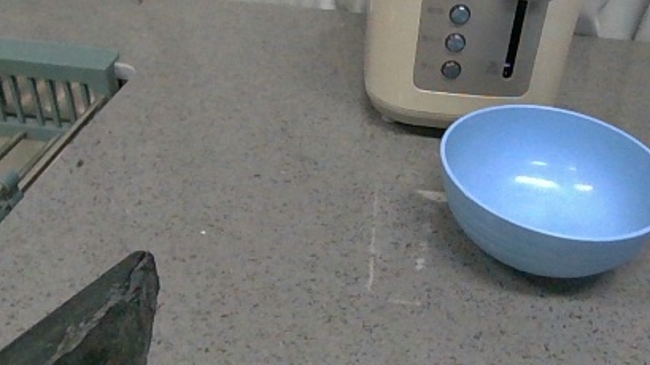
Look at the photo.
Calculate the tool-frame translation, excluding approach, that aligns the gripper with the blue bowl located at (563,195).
0.130 meters right / 0.168 meters down
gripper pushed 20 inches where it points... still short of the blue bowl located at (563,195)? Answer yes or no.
no
